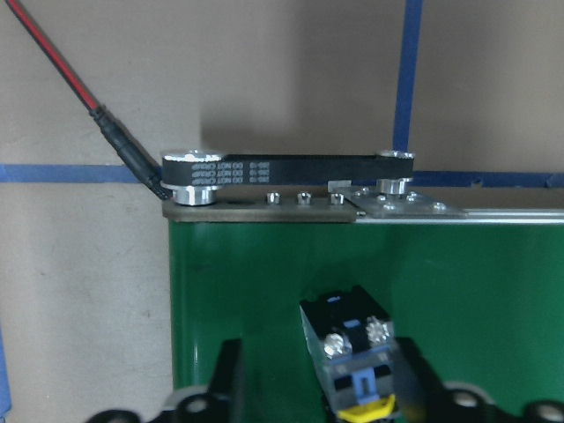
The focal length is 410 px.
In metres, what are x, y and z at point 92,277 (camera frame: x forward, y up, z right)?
(0.238, -0.037, -0.112)

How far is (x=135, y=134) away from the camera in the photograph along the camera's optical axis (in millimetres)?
222

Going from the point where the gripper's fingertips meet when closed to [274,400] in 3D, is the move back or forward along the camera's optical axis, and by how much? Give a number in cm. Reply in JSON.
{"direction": "forward", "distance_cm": 3.1}

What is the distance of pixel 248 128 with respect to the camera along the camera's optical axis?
0.230 m

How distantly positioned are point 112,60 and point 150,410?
21.4 cm

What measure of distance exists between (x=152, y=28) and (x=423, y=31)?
14.9 centimetres

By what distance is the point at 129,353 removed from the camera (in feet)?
0.831

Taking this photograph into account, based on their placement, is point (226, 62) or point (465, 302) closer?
point (465, 302)

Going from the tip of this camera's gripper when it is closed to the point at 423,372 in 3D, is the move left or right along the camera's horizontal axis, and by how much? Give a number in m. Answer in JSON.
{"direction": "right", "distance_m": 0.030}

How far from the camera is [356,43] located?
0.227 m

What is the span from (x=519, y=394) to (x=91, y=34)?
0.289m

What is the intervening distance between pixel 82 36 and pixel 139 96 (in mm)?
39

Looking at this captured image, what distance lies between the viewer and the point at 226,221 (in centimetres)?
16.8

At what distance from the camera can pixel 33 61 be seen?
20.7cm

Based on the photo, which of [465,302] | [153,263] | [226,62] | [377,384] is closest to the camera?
[377,384]

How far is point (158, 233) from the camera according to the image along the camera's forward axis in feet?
0.779

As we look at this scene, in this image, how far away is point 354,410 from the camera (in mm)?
161

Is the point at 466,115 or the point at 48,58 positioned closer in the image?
the point at 48,58

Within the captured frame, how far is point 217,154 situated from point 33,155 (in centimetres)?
11.9

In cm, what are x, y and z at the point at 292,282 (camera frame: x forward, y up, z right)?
(17.9, -3.0, 0.3)

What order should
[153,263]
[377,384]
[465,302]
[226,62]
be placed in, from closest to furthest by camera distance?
[377,384]
[465,302]
[226,62]
[153,263]

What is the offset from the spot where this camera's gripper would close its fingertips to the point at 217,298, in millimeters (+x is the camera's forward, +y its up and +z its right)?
(16, 21, -41)

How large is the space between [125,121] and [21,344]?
148mm

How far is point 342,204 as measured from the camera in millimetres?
182

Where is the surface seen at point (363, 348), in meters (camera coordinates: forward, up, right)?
(0.158, -0.052, 0.031)

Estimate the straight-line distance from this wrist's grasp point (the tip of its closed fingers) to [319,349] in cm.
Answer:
0.4

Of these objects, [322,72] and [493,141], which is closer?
[322,72]
